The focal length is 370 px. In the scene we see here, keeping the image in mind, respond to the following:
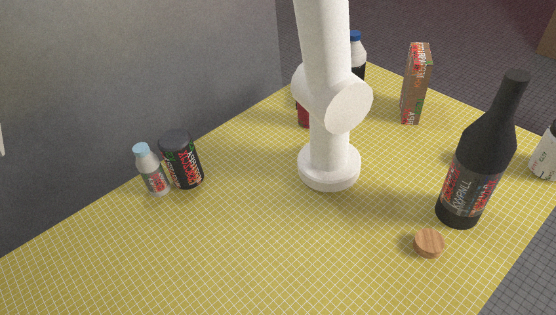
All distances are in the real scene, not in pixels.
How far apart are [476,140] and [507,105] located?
0.07 meters

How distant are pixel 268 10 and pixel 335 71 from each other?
792 millimetres

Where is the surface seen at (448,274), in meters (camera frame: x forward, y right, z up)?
(0.605, 0.282, -0.193)

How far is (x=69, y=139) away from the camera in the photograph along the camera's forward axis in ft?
3.31

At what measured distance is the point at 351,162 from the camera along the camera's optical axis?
74.9 cm

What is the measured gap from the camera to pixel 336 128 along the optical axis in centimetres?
62.5

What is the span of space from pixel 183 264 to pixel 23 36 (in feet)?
2.07

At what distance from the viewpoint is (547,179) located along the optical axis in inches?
28.07

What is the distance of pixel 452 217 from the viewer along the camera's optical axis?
2.124ft

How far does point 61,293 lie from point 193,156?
33.1 cm

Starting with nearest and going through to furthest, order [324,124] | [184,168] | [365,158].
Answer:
[324,124] → [184,168] → [365,158]

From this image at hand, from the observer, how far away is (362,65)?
34.43 inches

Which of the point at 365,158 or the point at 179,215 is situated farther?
the point at 365,158

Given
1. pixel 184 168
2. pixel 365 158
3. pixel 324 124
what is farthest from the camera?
pixel 365 158

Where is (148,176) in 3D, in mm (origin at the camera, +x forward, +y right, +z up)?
(727, -257, -38)

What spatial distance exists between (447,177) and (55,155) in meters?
0.98

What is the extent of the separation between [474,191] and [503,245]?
13.3 centimetres

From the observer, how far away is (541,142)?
2.283ft

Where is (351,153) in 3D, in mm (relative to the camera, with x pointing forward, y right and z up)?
(766, 153, 8)

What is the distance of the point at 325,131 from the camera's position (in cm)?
66.2

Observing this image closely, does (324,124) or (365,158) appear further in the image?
(365,158)

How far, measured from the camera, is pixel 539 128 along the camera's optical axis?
2.11 metres
